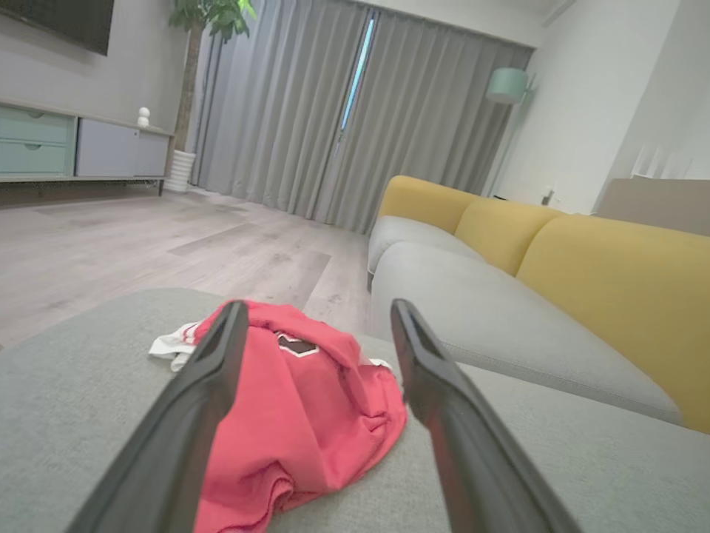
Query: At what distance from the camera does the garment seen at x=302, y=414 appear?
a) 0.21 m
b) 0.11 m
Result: a)
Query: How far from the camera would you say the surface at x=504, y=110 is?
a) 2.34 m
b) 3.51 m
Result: b)
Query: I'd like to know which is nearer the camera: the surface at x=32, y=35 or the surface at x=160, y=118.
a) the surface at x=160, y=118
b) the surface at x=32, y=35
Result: b)
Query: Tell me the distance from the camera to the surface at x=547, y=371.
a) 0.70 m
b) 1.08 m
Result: a)
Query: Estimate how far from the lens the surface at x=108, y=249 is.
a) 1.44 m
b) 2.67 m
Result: a)
